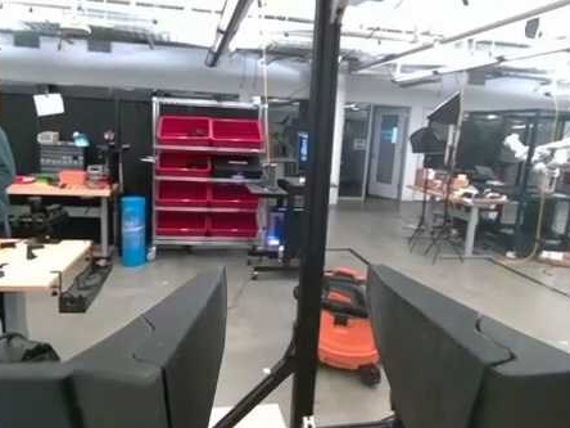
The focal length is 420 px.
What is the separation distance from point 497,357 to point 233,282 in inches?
184.25

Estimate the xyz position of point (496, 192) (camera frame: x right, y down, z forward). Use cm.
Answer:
(283.1, -29.5, 573.8)

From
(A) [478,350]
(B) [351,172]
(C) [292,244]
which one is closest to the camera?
(A) [478,350]

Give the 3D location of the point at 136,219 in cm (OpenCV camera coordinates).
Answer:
(-181.9, 6.2, 498.3)

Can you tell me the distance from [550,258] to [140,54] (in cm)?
626.5

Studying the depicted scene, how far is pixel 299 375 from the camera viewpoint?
810 mm

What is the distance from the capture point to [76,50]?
18.662 ft

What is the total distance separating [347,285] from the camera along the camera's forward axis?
2958 mm

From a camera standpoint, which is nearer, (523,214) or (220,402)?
(220,402)

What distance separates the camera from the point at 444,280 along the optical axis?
4965 mm

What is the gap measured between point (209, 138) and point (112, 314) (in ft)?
9.054

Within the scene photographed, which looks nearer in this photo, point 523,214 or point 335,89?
point 335,89

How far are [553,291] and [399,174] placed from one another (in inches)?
97.88

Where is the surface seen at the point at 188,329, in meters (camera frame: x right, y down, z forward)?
(-0.017, 0.020, 0.070)

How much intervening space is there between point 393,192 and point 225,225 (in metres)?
2.600

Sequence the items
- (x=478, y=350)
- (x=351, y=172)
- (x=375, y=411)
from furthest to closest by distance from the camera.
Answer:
1. (x=351, y=172)
2. (x=375, y=411)
3. (x=478, y=350)

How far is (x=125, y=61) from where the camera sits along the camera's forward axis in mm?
5795

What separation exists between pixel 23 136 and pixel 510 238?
21.674ft

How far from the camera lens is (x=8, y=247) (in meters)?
2.446

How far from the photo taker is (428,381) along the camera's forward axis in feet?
0.252

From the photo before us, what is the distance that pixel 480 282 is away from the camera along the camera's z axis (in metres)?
5.039

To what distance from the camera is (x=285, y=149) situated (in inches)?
220.87

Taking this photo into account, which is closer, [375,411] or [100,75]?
[375,411]
